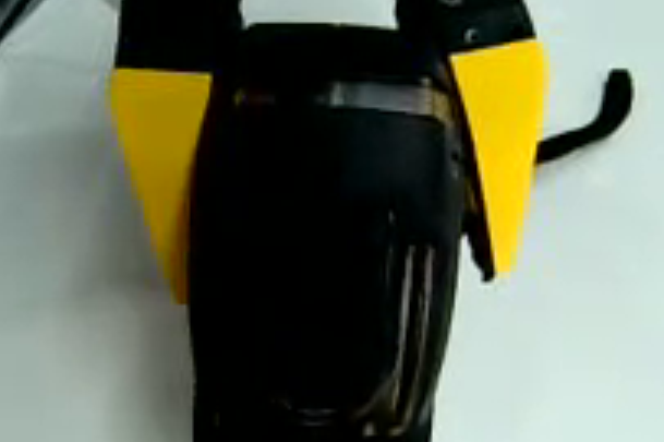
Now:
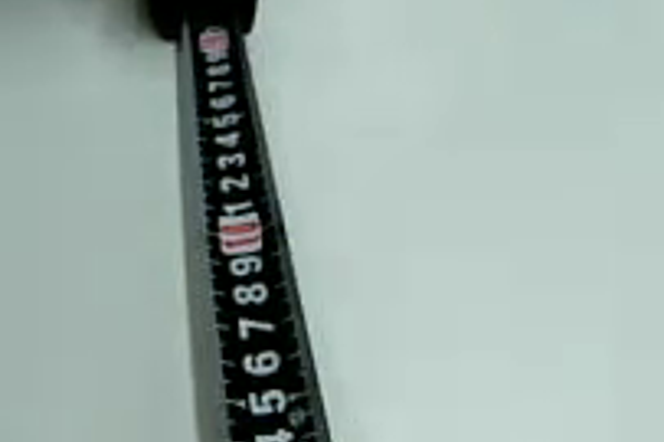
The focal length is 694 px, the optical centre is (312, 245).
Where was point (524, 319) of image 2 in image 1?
out of view
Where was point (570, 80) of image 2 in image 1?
out of view
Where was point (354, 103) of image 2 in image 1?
out of view
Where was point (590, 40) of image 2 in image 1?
out of view
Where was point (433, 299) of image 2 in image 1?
out of view
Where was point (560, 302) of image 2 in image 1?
out of view
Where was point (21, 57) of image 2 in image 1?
out of view
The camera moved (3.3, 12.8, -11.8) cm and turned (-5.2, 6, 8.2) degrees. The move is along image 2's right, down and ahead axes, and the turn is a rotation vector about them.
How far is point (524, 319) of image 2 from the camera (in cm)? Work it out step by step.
In image 1: out of view, so can't triangulate
Depth by eye ≈ 18.0 cm
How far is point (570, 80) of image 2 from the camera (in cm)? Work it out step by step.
In image 1: out of view, so can't triangulate
Depth by eye ≈ 25.4 cm
